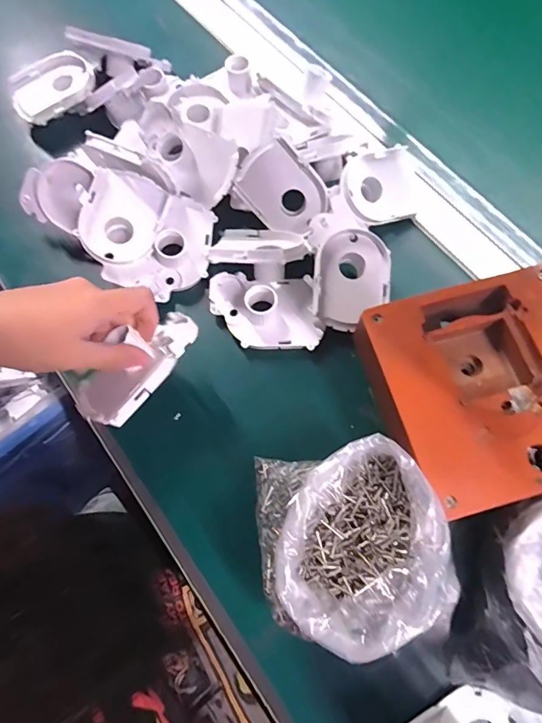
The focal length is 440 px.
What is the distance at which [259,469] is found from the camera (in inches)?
13.67

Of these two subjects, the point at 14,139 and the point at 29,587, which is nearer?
the point at 29,587

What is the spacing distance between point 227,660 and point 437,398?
25.1 cm

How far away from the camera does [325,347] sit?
1.249 feet

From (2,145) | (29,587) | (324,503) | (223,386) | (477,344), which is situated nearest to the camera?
(29,587)

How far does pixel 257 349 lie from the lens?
15.06 inches

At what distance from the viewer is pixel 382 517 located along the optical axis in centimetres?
29.2

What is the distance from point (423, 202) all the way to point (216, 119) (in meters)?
0.215

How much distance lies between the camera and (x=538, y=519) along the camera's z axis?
0.287 meters

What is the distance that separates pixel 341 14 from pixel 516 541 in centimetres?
161.5

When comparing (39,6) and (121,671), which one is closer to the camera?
(121,671)

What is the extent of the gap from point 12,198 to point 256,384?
1.044ft

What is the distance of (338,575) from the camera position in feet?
0.901

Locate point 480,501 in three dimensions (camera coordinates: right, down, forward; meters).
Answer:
(0.130, 0.087, 0.276)

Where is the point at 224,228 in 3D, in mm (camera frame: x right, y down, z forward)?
(-44, -127, 423)

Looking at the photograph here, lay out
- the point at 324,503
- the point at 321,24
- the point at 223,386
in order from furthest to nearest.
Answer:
the point at 321,24
the point at 223,386
the point at 324,503

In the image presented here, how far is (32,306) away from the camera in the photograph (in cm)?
27.9

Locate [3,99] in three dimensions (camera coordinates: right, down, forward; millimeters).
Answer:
(-290, -284, 481)

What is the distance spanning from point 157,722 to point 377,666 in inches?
7.21

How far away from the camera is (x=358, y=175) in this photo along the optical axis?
1.321ft

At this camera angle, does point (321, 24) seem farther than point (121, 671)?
Yes

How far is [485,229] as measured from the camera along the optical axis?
16.86 inches

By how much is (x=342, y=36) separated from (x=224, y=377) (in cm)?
148.1
